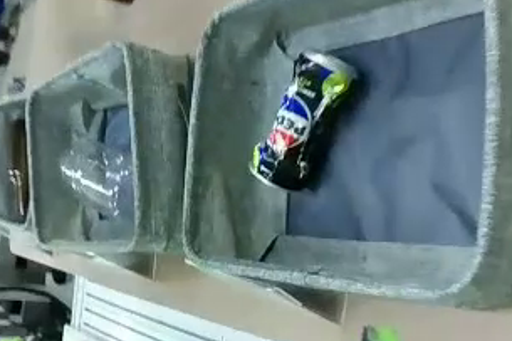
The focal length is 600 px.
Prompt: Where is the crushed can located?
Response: Inside a grey fabric bin

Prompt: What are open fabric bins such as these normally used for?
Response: They are normally used for storing and sorting items.

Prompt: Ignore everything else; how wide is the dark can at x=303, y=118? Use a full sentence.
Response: The true width of the dark can at x=303, y=118 is 5 cm.

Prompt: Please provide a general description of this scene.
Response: Several grey fabric bins stand in a row on a brownish surface, viewed at a tilted angle. The nearest bin holds a crumpled, dark beverage can with colourful markings, while the next holds a clear, transparent item. A white, ridged object is visible near the lower edge of the photo.

